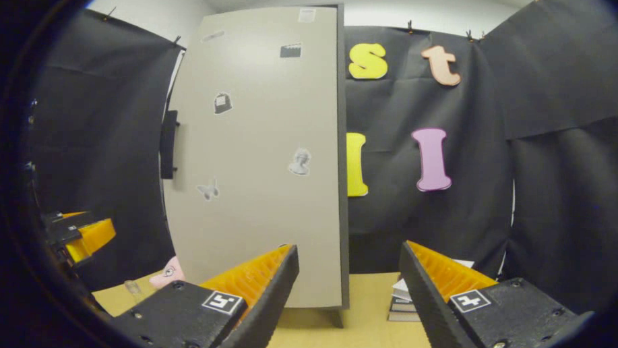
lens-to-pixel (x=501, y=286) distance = 55 millimeters.
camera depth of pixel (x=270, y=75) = 326 millimeters.
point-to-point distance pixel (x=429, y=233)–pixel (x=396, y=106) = 687 millimeters.
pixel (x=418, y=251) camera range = 122 millimeters.
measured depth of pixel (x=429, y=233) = 839 millimeters.
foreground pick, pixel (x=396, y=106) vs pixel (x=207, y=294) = Pixel (x=207, y=294).
